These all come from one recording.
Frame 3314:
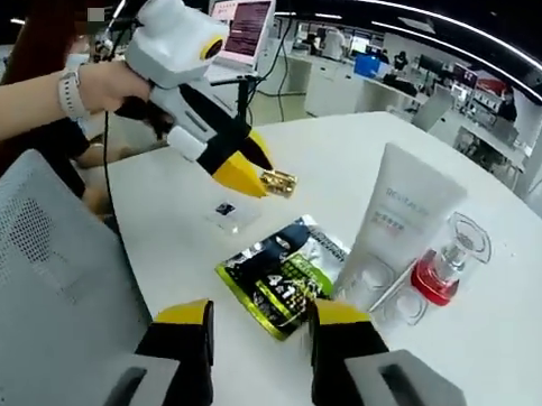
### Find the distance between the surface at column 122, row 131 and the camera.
127.7 centimetres

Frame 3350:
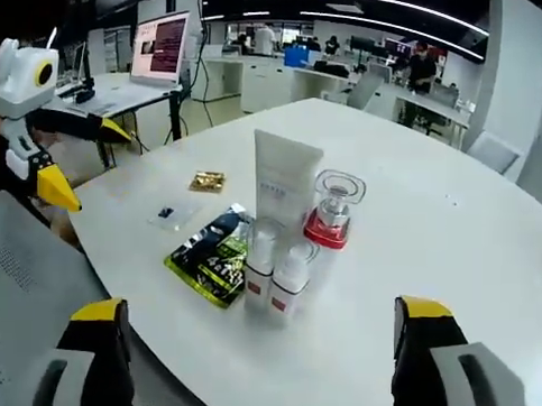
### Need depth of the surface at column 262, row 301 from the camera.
23.0 centimetres

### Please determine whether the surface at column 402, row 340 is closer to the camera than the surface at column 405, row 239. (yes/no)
Yes

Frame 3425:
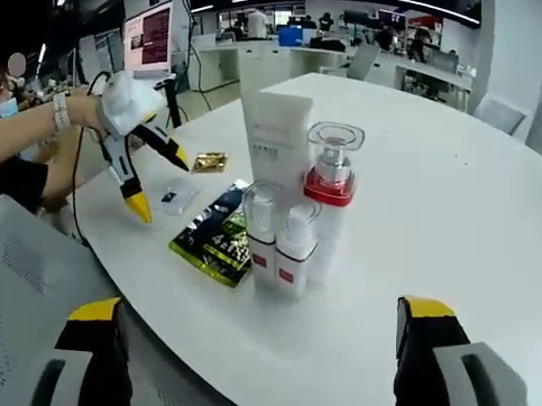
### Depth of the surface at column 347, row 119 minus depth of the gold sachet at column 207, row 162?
15.1 centimetres

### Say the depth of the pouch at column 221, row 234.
30.1 centimetres

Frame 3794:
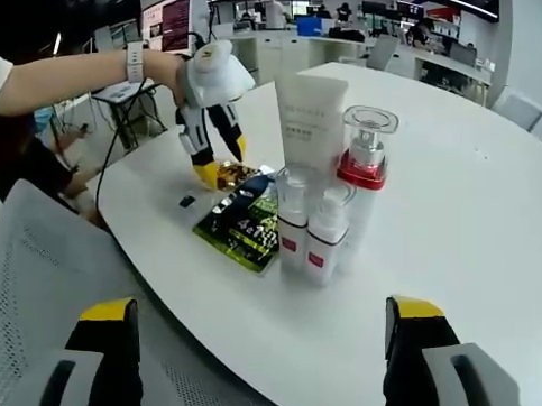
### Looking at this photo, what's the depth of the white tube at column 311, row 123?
16.7 centimetres

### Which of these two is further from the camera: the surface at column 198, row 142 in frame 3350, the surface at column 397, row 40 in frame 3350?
The surface at column 397, row 40 in frame 3350

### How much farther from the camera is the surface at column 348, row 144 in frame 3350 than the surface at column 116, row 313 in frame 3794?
60.1 centimetres

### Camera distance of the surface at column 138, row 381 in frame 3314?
4.7 centimetres

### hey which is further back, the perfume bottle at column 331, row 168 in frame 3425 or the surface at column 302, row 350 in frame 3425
The surface at column 302, row 350 in frame 3425

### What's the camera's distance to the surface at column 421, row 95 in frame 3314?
203.9 centimetres

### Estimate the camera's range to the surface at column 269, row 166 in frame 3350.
19.1 centimetres

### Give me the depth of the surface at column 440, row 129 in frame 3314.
169.7 centimetres

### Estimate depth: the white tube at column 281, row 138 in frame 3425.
17.0 centimetres

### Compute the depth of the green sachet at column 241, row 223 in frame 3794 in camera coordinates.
29.9 centimetres

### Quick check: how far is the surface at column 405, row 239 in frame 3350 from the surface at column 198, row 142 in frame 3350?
54.1 centimetres

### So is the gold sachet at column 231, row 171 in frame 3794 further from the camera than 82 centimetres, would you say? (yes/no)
No

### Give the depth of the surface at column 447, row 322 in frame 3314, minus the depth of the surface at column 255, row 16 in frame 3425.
-295.7 centimetres

